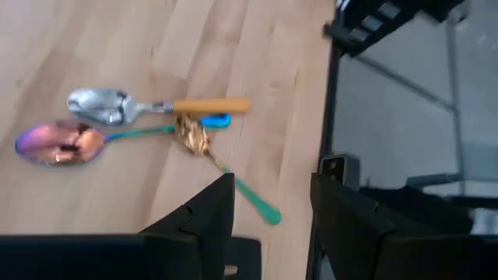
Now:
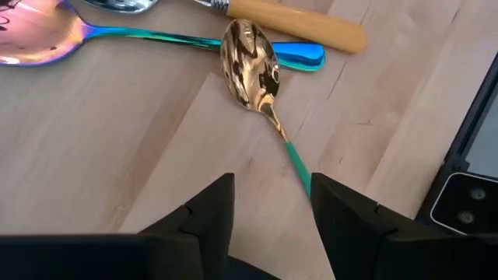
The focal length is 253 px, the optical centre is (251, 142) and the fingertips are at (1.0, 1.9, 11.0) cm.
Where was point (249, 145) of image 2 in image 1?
[202, 175]
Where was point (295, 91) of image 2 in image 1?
[219, 140]
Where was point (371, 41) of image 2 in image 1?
[253, 103]
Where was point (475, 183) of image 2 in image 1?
[331, 160]
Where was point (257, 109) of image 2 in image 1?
[200, 154]
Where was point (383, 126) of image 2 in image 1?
[276, 144]
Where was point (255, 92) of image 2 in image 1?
[197, 146]
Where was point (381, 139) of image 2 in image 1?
[277, 152]
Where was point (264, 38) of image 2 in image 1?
[195, 119]
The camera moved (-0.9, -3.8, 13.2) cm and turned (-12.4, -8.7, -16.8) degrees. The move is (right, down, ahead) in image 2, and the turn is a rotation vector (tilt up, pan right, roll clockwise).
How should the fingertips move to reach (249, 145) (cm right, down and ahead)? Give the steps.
Same point in image 1: (202, 175)
Lens distortion: small
Corrected for the turn = (202, 175) rotated by (12.4, 8.7, 16.8) degrees = (241, 111)
Disparity in y = 111 - 145 = -34 px
Pixels from centre = 111 - 142 = -31 px
Depth = (focal length * move down - pixels from centre * move ahead) / disparity = (253 * (-3.8) - (-31) * 13.2) / (-34) = (-961.4 - (-409.2)) / (-34) = -552.2 / (-34) = 16.2 cm
Right of the camera = (x - centre x) * depth / focal length = (249 - 251) * 16.2 / 253 = -0.1 cm
Down from the camera = (y - centre y) * depth / focal length = (145 - 142) * 16.2 / 253 = 0.2 cm
Offset = (right, down, depth) - fingertips = (-0.1, 0.2, 16.2) - (1.0, 1.9, 11.0) = (-1.1, -1.7, 5.2) cm
If I closed now, would that point be between the fingertips? no
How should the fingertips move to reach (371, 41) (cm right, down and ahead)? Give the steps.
Same point in image 1: (253, 103)
Lens distortion: small
Corrected for the turn = (253, 103) rotated by (12.4, 8.7, 16.8) degrees = (313, 52)
Disparity in x = 313 - 371 = -58 px
Pixels from centre = 313 - 251 = 62 px
Depth = (focal length * move right - pixels from centre * move ahead) / disparity = (253 * (-0.9) - 62 * 13.2) / (-58) = (-227.7 - 818.4) / (-58) = -1046.1 / (-58) = 18.0 cm
Right of the camera = (x - centre x) * depth / focal length = (371 - 251) * 18.0 / 253 = 8.5 cm
Down from the camera = (y - centre y) * depth / focal length = (41 - 142) * 18.0 / 253 = -7.2 cm
Offset = (right, down, depth) - fingertips = (8.5, -7.2, 18.0) - (1.0, 1.9, 11.0) = (7.5, -9.1, 7.0) cm
If I closed now, would that point be between the fingertips? no
